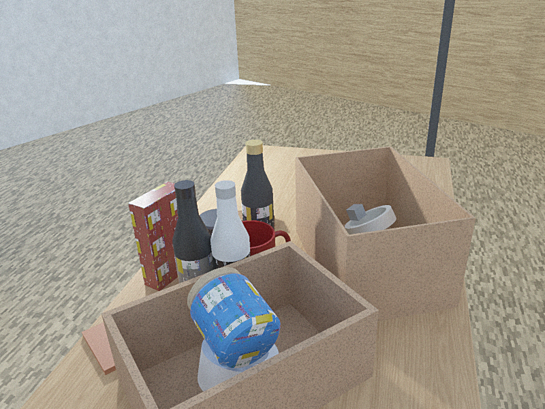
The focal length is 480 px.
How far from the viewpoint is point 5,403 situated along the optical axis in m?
1.655

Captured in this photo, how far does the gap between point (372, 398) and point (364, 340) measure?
0.277 ft

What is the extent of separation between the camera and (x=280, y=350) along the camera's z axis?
71.3 cm

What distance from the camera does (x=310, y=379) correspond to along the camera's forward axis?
1.929 feet

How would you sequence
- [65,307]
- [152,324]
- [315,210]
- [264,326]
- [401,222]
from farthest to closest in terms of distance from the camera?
[65,307] → [401,222] → [315,210] → [152,324] → [264,326]

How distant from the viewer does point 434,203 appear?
814 millimetres

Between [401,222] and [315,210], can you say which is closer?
[315,210]

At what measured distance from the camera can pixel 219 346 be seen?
0.548m

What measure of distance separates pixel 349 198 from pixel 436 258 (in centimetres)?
30.0

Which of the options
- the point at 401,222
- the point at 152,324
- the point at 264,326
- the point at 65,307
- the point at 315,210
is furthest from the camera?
the point at 65,307

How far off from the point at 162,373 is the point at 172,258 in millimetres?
229

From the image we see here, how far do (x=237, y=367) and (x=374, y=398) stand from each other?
0.641 ft

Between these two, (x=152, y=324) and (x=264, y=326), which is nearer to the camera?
(x=264, y=326)

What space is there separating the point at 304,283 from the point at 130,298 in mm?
318

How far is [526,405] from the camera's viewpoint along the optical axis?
5.170ft

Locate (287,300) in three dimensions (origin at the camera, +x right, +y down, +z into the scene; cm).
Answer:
(2.6, 16.1, 79.8)

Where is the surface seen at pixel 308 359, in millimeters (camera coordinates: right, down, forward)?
(43, 185, 570)

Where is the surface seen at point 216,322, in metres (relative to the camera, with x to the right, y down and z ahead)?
(-0.066, 0.139, 0.560)

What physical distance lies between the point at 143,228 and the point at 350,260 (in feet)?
1.133

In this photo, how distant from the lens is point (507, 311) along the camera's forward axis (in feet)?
6.481

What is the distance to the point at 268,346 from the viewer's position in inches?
23.42

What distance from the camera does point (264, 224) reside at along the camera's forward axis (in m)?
0.851
